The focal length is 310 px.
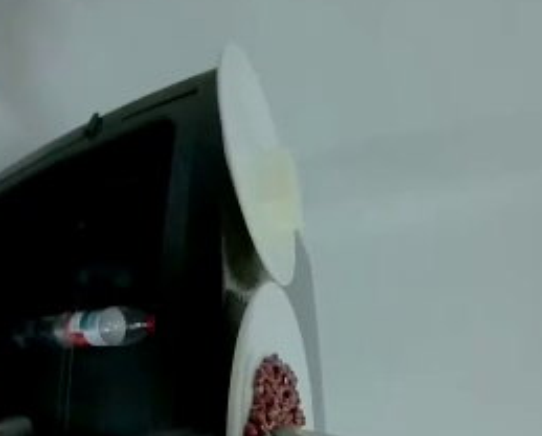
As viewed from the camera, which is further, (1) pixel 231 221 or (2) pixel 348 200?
(2) pixel 348 200

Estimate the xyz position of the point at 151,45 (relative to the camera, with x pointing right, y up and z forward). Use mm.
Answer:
(-177, 273, 451)

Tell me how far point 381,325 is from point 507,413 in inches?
9.13

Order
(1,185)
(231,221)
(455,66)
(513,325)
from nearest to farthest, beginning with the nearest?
(231,221) → (1,185) → (513,325) → (455,66)

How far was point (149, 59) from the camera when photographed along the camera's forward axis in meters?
0.469

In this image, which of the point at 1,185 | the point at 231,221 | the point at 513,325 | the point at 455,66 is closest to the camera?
the point at 231,221

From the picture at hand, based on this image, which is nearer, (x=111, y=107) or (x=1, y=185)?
(x=1, y=185)

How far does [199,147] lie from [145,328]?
0.370 m

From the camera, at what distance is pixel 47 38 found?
403 millimetres

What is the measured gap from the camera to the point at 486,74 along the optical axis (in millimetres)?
504

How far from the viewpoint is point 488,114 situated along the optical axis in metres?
0.567

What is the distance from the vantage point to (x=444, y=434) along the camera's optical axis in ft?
1.176

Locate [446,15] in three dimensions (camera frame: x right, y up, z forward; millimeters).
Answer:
(270, 315, 431)

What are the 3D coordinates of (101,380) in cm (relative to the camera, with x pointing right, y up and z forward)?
(-28.0, -26.2, 43.2)

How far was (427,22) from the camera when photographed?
1.449 feet

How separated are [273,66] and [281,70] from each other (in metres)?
0.016

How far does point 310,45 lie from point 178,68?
0.208 meters

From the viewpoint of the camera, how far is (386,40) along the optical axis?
0.469m

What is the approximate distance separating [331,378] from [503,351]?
0.877 feet

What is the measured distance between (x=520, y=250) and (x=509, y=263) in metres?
0.032

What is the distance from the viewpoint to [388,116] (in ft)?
1.904

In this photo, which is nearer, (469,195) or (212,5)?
(212,5)

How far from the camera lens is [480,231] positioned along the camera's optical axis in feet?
1.622
